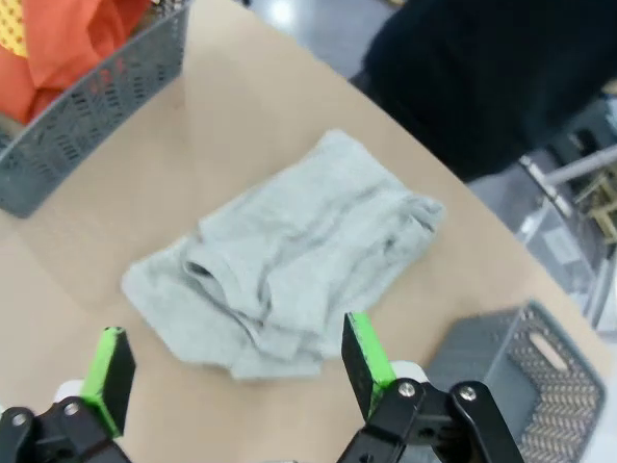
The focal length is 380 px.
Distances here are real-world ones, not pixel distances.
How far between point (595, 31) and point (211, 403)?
603 millimetres

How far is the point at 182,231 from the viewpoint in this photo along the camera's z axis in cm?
38.9

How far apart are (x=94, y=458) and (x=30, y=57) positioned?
0.307 metres

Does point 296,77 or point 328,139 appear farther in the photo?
point 296,77

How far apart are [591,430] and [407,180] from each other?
1.352ft

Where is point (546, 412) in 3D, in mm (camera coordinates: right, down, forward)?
(335, 254, 415)

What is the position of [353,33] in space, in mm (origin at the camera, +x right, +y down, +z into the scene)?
(215, -959, 1663)

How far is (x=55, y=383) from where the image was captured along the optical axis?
0.312 meters

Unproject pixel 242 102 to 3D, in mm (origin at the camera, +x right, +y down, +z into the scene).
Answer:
(-81, -159, 446)

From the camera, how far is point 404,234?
0.408m

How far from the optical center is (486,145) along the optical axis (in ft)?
1.801

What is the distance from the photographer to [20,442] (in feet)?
0.212

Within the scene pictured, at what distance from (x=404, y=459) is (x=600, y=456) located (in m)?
1.595

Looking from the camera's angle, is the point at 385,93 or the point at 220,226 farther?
the point at 385,93

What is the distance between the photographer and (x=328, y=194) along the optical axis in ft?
1.362

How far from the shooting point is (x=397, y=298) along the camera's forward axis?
43.4 centimetres

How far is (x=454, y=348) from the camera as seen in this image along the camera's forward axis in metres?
0.397

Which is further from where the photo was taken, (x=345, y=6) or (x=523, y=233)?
(x=345, y=6)

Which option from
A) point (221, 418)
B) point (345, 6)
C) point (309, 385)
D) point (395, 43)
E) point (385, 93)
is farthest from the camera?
point (345, 6)

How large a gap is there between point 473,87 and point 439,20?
10.7 cm

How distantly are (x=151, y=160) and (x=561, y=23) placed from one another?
20.13 inches

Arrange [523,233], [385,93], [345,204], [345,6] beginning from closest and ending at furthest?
[345,204] < [385,93] < [523,233] < [345,6]

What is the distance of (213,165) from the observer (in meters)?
0.416
